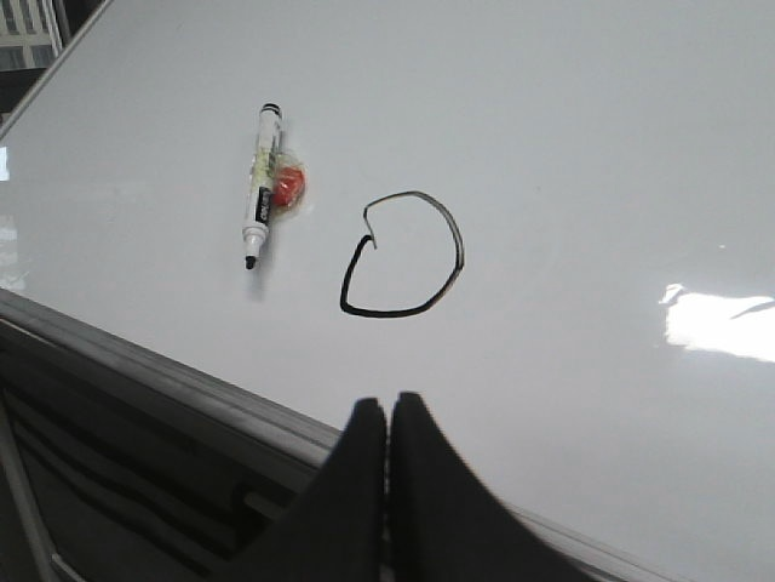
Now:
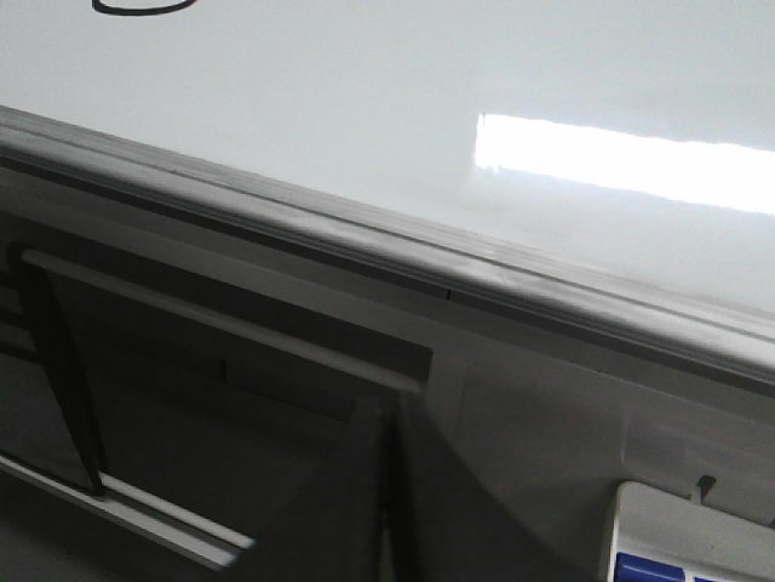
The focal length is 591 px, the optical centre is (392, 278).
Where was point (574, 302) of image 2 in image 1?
out of view
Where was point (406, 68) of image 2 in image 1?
[657, 392]
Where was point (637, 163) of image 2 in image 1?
out of view
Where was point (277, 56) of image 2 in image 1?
[513, 367]
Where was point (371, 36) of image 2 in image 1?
[613, 354]
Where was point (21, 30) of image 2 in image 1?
[280, 326]
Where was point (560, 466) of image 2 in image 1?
out of view
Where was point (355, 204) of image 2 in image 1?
[608, 550]
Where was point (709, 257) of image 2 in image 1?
out of view
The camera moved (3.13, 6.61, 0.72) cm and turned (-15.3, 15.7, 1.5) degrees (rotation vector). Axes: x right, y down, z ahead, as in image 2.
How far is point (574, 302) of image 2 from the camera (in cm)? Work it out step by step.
Match in image 1: out of view, so can't triangulate
Depth by eye ≈ 22.0 cm
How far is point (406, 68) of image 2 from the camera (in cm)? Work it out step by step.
Match in image 1: (657, 392)
Lens distortion: small
Corrected for the turn = (657, 392) rotated by (15.3, -15.7, -1.5) degrees = (478, 225)
Parallax in y = 225 - 68 = 157 px
Pixels from centre = 225 - 278 = -53 px
Depth = (focal length · move down - pixels from centre · move ahead) / parallax = (591 · 6.61 - (-53) · 0.72) / 157 = (3906.51 - (-38.16)) / 157 = 3944.67 / 157 = 25.1 cm
